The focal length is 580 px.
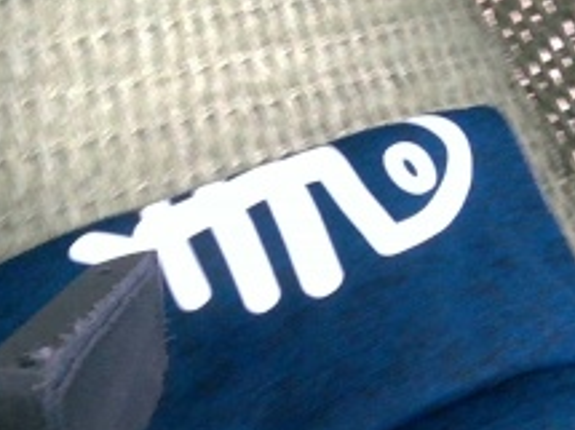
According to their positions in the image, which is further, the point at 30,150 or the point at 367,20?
the point at 367,20

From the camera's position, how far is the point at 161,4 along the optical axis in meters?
0.281

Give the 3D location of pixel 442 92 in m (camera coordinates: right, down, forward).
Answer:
(0.076, -0.059, 0.279)

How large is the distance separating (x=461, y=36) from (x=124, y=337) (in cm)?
26.0

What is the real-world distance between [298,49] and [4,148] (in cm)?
13.5

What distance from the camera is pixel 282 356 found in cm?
19.4

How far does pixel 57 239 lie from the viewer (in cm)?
22.4

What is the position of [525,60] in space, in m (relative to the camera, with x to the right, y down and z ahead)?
(0.116, -0.075, 0.276)

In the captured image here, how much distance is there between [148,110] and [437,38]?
0.146 meters

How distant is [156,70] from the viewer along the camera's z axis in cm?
26.7

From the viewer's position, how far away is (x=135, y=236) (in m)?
0.215

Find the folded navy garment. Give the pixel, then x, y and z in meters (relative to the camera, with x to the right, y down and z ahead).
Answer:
(343, 369), at (0.019, 0.052, 0.190)

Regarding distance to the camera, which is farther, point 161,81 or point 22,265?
point 161,81

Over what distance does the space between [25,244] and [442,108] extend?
0.627 ft

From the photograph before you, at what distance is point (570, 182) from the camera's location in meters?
0.261

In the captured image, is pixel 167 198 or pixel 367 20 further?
pixel 367 20

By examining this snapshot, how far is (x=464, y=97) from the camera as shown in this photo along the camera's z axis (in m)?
0.279

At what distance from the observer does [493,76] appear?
0.285 meters
